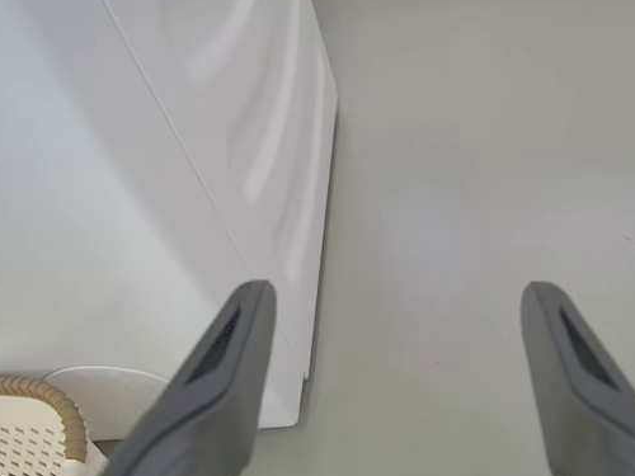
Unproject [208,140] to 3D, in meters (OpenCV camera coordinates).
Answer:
(-0.063, -0.057, 0.373)

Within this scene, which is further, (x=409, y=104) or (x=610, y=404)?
(x=409, y=104)

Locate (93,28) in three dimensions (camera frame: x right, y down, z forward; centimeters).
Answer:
(-9.4, -8.8, 27.3)

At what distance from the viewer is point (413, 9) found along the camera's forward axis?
0.918 meters

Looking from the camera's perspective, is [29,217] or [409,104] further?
[409,104]

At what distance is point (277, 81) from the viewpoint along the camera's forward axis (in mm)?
527

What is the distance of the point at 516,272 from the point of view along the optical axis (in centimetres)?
54.3

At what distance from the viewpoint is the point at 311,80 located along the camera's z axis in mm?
651

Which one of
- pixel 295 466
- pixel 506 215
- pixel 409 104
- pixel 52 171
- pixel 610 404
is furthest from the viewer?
pixel 409 104

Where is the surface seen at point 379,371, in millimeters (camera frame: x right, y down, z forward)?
(51, 112, 516)

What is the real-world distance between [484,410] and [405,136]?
35.7 centimetres

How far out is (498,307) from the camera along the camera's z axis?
0.523m

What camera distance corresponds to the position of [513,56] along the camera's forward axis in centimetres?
77.1

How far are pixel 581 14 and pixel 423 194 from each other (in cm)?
37.3

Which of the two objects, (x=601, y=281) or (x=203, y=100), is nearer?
(x=203, y=100)

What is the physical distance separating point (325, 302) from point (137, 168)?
310mm

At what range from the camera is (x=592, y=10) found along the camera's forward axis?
796mm

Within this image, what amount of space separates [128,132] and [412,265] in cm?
34.7

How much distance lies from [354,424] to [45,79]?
0.341m

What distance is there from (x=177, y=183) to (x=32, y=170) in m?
0.067

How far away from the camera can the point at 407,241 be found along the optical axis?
605 mm

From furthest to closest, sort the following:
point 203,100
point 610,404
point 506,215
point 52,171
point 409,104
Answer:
point 409,104 → point 506,215 → point 203,100 → point 52,171 → point 610,404

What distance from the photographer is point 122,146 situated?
0.286m
